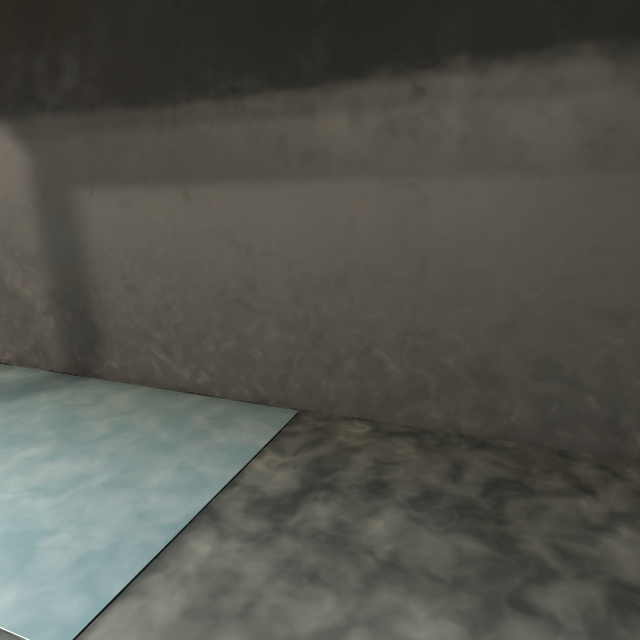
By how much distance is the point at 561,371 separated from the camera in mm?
539

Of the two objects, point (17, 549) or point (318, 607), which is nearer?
point (318, 607)

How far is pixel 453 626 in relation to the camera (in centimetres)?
35.5

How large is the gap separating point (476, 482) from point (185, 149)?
1.634ft

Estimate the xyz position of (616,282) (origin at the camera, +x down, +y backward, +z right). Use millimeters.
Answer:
(-35, -497, 279)

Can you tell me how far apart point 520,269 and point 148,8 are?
0.509 meters

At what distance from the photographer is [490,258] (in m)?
0.536

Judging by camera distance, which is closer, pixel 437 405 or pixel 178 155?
pixel 437 405

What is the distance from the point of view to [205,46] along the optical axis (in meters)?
0.592

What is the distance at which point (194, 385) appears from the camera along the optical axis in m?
0.739

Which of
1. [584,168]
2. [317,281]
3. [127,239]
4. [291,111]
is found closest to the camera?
[584,168]

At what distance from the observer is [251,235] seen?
2.089 feet

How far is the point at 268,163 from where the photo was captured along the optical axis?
1.975 ft

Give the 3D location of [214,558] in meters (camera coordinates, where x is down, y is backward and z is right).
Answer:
(0.193, -0.426, -0.085)

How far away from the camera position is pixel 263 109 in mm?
586

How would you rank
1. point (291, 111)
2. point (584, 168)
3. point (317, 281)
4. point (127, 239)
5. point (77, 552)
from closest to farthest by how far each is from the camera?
1. point (77, 552)
2. point (584, 168)
3. point (291, 111)
4. point (317, 281)
5. point (127, 239)

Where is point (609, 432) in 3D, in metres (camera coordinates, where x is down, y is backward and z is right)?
(0.115, -0.537, 0.295)

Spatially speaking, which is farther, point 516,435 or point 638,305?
point 516,435

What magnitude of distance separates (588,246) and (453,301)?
13.8 centimetres

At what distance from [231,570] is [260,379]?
0.303 meters

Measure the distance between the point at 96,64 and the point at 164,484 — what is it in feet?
1.685

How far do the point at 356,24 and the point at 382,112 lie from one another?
8.8 centimetres

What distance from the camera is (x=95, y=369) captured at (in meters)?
0.809
